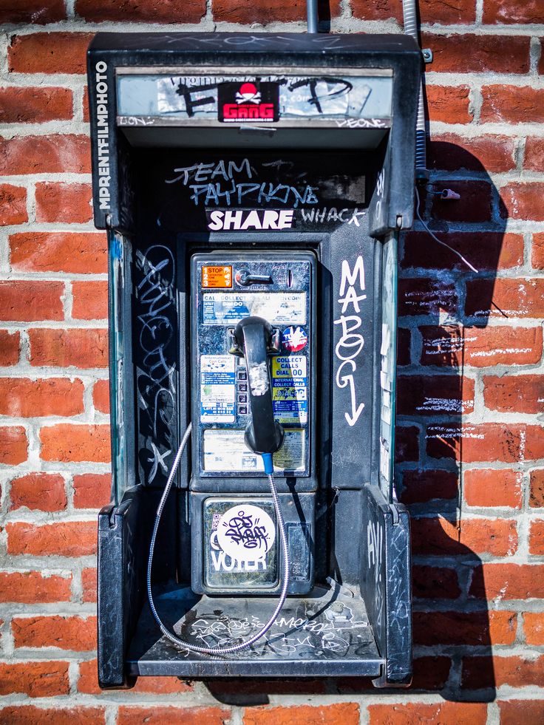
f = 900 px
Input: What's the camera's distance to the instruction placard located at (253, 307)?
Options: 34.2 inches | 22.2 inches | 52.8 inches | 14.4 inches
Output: 52.8 inches
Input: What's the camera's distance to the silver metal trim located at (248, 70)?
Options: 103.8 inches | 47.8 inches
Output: 47.8 inches
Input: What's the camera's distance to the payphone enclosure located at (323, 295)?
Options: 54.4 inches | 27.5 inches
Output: 54.4 inches
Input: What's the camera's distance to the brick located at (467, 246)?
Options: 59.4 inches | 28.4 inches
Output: 59.4 inches
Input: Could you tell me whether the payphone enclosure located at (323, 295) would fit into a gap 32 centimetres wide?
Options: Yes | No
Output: No
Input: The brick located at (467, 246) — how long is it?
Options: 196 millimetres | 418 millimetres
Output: 196 millimetres
